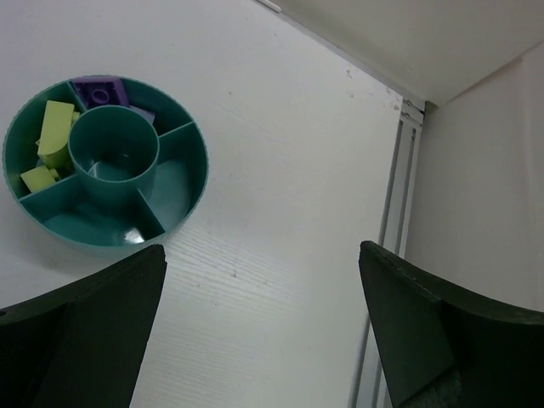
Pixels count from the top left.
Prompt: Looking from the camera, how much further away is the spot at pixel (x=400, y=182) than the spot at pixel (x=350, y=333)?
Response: Approximately 12.0 cm.

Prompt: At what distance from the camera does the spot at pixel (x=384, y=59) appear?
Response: Approximately 56.8 cm.

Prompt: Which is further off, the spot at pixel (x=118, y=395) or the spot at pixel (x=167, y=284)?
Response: The spot at pixel (x=167, y=284).

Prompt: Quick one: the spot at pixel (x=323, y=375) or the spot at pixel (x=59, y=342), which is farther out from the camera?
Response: The spot at pixel (x=323, y=375).

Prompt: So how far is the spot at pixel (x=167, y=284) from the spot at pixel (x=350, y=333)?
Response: Approximately 22.7 cm.

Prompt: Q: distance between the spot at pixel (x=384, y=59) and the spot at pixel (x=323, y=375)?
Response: Approximately 49.8 cm.

